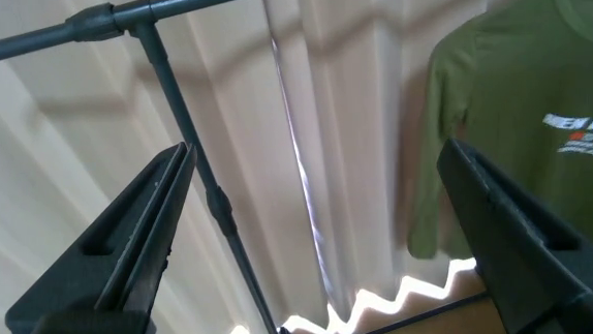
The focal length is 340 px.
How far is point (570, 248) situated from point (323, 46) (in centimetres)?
62.2

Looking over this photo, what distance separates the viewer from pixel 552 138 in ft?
1.721

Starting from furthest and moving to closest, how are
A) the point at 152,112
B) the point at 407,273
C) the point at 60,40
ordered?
the point at 407,273
the point at 152,112
the point at 60,40

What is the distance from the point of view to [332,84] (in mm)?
716

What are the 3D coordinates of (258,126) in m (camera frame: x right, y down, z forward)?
(-0.077, -0.082, 0.696)

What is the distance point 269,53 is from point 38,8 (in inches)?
13.37

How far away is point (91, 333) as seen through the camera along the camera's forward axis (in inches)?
3.19

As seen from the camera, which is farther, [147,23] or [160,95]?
[160,95]

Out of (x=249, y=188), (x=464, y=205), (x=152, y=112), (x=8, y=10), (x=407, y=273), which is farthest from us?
(x=407, y=273)

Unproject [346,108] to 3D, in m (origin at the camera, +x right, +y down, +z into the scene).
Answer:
(0.108, -0.127, 0.736)

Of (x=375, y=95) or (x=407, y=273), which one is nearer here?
(x=375, y=95)

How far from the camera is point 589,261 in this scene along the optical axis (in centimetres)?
9.8

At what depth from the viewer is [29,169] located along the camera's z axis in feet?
2.138

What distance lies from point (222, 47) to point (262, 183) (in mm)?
335

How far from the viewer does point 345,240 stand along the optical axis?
0.972 metres

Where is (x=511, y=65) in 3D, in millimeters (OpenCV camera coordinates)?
(315, -148, 499)

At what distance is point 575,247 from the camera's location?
0.104 meters

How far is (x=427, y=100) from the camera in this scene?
1.999ft

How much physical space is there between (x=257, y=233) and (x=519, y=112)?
2.183ft

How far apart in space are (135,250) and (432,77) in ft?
1.895

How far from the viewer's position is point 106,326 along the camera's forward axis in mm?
83

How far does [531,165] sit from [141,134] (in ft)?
2.326

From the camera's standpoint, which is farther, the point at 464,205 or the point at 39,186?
the point at 39,186
